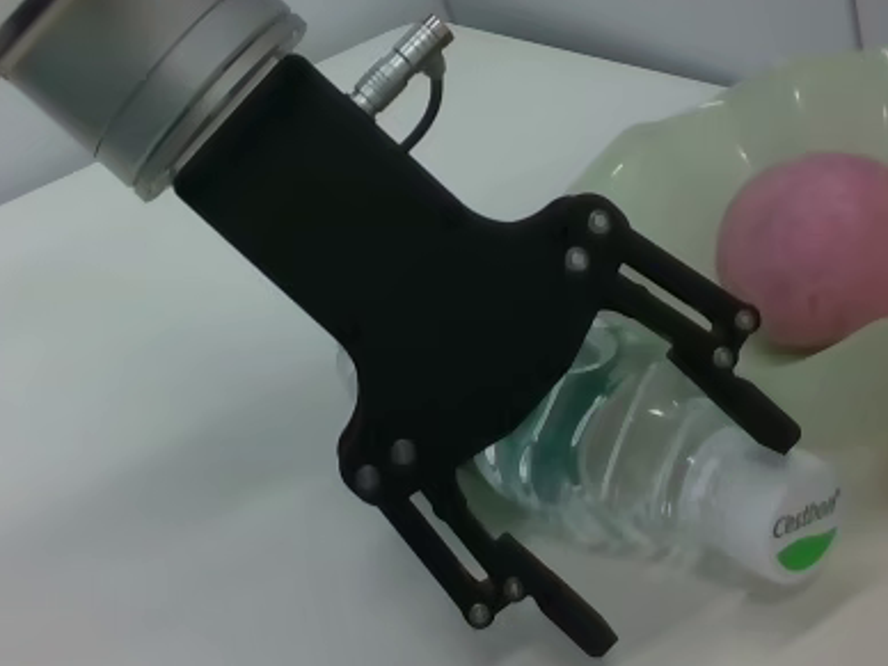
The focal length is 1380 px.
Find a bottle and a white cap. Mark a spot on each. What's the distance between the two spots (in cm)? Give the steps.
Bottle: pixel (628, 458), depth ~ 36.3 cm
White cap: pixel (765, 509), depth ~ 33.3 cm
Offset across the image ~ 2.8 cm
Depth offset = 36.3 - 33.3 = 3.0 cm
Total distance = sqrt(offset across the image**2 + depth offset**2) = sqrt(2.8**2 + 3.0**2) = 4.1 cm
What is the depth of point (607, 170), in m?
0.488
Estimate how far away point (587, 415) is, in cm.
37.2
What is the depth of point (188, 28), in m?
0.292
